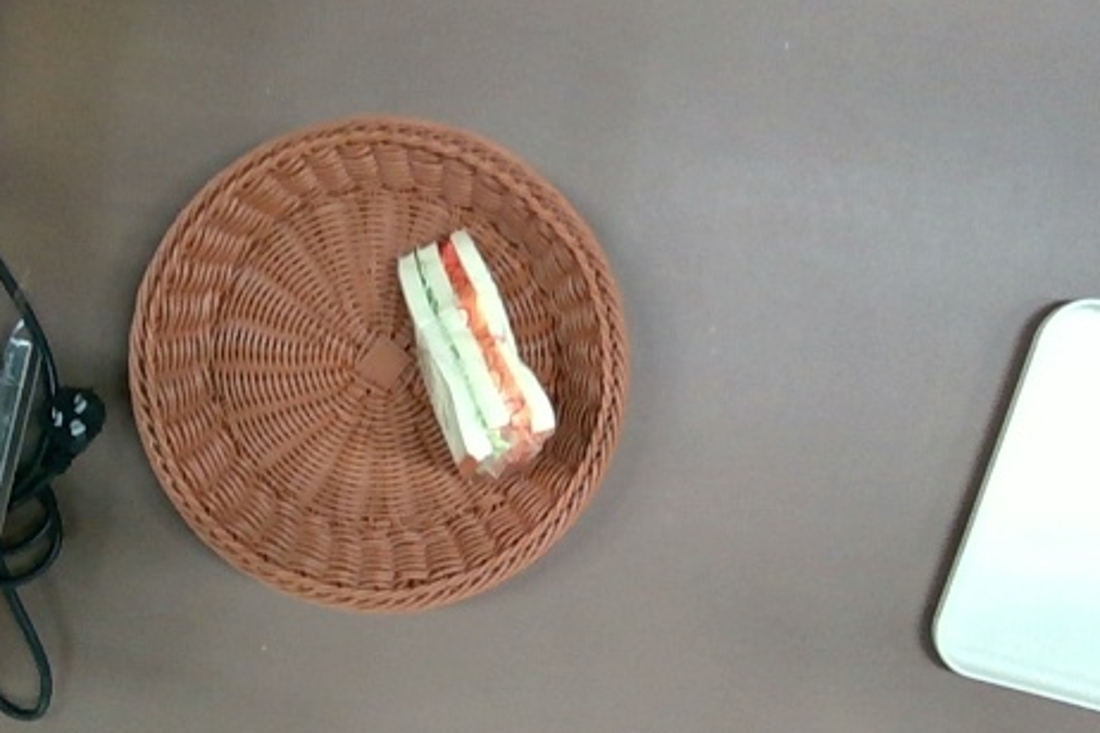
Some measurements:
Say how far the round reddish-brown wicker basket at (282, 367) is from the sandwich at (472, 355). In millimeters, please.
126 mm.

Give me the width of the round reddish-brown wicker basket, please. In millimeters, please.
288 mm.

